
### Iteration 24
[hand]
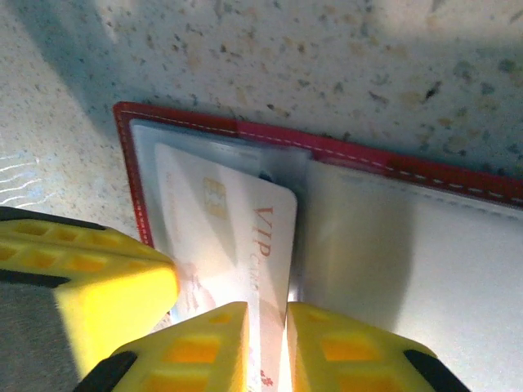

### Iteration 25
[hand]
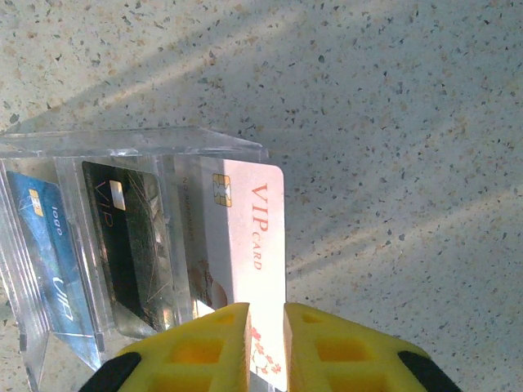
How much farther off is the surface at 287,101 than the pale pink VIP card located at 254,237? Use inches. 2.3 in
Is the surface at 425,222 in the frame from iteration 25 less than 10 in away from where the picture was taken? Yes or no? Yes
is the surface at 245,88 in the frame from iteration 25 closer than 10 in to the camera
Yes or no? Yes
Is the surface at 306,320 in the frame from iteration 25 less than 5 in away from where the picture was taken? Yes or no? Yes
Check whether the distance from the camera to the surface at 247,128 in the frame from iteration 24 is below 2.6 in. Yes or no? No
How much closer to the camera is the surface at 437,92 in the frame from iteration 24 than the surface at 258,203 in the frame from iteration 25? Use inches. 1.4 in
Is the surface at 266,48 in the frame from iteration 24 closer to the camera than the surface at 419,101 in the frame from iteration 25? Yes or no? Yes
